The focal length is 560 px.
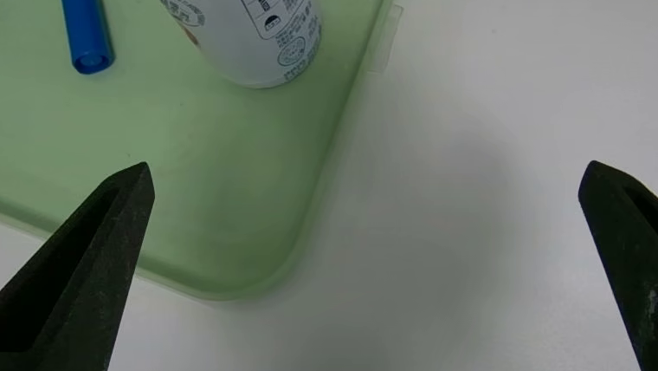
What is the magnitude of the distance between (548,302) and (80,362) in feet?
0.55

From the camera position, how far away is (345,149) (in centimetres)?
22.6

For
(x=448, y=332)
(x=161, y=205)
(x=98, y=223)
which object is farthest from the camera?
(x=161, y=205)

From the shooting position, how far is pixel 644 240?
9.4 cm

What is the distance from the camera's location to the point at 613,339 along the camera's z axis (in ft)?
0.64

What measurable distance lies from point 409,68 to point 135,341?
15.5cm

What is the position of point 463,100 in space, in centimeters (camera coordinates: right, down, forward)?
(5.3, -3.3, 22.4)

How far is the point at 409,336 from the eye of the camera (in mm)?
206

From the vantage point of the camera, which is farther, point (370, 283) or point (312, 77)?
point (312, 77)

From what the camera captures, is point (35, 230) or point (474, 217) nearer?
point (474, 217)

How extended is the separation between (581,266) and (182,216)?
153 millimetres

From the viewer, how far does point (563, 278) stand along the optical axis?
20.3cm

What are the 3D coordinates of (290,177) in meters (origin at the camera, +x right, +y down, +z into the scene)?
(-0.015, -0.003, 0.224)

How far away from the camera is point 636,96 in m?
0.21

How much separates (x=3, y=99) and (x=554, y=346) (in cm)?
25.3

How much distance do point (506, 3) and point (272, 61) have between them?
0.10m

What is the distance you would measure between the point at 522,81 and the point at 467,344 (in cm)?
10.3

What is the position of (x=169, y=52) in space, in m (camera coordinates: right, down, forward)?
(-0.070, -0.058, 0.245)

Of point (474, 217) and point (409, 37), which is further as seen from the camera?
point (409, 37)

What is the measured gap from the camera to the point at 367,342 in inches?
8.17

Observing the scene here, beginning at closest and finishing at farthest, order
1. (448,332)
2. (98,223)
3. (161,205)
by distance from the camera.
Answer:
(98,223) < (448,332) < (161,205)

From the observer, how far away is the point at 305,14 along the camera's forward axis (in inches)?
7.98

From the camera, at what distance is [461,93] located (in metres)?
0.23
